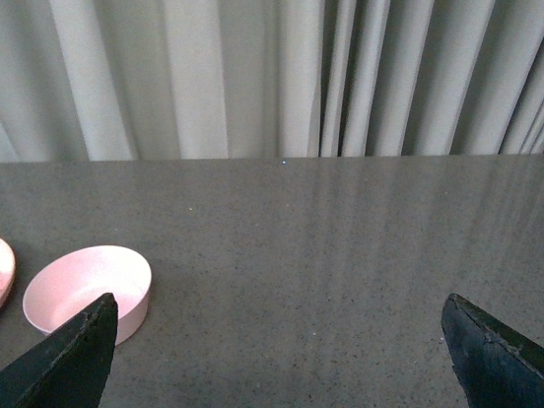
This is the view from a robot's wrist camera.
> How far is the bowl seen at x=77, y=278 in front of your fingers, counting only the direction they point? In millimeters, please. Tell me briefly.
264 mm.
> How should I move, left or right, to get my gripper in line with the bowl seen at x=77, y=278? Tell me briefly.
Confirmed: left.
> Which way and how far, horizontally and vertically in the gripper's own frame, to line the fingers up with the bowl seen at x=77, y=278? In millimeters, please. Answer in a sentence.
Go 197 mm to the left and 206 mm down.
